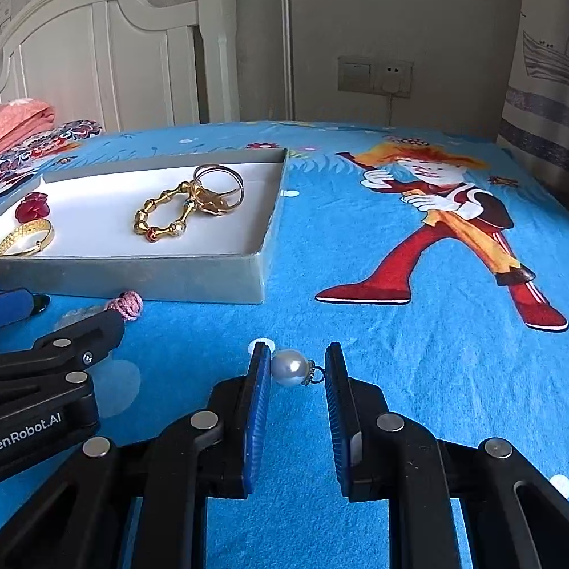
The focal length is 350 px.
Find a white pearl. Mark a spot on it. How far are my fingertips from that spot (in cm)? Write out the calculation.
Where the fingertips would meet: pixel (301, 366), depth ≈ 12.9 cm
White pearl: pixel (287, 366), depth ≈ 11.7 cm
Forward = object depth - fingertip depth = 11.7 - 12.9 = -1.2 cm
Right of the fingertips ≈ -0.5 cm
Down from the fingertips ≈ -0.3 cm
Distance = √(forward² + right² + down²) = √((-1.2)² + (-0.5)² + (-0.3)²) = 1.3 cm
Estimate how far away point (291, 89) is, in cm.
72.8
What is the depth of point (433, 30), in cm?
60.9
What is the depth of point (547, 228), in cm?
25.2
